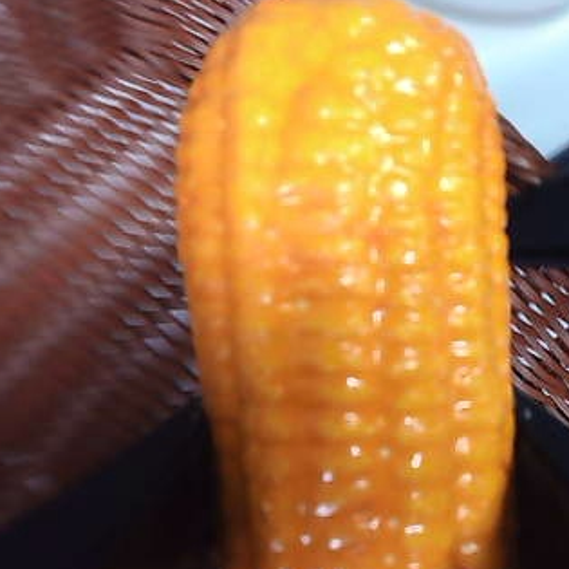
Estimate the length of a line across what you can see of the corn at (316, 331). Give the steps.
Physical size ≈ 4.3 cm
Edge pixels: (194, 337), (510, 324)
Size in the image = √((510 − 194)² + (337 − 324)²) = 316 px
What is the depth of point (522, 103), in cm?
48.3
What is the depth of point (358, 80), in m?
0.103
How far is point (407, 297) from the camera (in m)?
0.103
